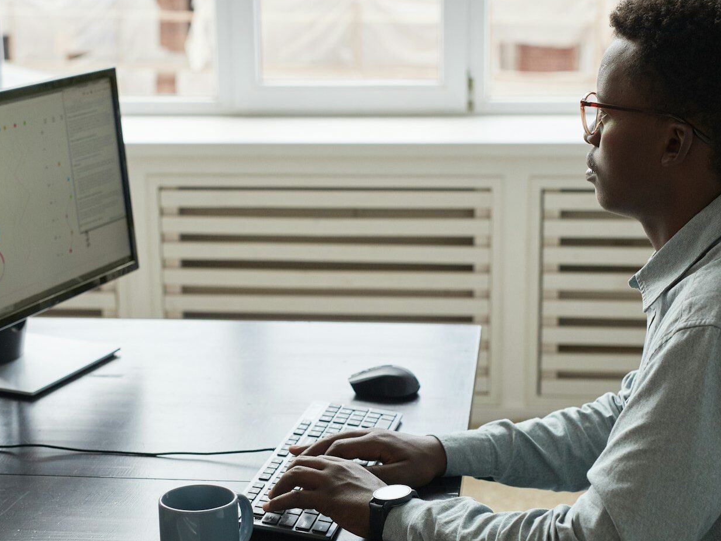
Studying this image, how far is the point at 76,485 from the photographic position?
4.37ft

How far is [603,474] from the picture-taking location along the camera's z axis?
1.02 m

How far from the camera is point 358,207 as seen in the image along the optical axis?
300 cm

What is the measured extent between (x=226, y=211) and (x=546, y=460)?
5.96 ft

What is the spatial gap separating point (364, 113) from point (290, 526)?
2189 millimetres

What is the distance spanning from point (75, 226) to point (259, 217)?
1.27 metres

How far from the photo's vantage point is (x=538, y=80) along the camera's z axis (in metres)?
3.21

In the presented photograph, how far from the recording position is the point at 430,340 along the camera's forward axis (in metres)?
1.91

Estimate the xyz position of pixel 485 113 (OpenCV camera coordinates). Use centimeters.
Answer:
(38, -48, 324)

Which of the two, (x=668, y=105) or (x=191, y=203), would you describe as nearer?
(x=668, y=105)

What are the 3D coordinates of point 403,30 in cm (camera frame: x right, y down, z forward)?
(13, -72, 319)

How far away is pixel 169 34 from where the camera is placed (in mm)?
3234

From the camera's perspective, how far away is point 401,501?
1.18 m

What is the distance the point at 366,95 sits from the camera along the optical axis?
127 inches

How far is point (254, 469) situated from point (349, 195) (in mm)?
1618

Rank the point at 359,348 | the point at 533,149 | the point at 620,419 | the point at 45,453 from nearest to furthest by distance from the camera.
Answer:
1. the point at 620,419
2. the point at 45,453
3. the point at 359,348
4. the point at 533,149

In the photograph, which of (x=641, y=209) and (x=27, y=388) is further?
(x=27, y=388)

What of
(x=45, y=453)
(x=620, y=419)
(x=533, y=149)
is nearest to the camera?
(x=620, y=419)

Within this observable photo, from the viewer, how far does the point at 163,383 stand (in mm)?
1699

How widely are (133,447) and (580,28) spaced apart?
217cm

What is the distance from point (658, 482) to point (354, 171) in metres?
2.00

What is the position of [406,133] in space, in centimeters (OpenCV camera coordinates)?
(13, -39, 299)

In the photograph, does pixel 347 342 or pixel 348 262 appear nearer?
pixel 347 342
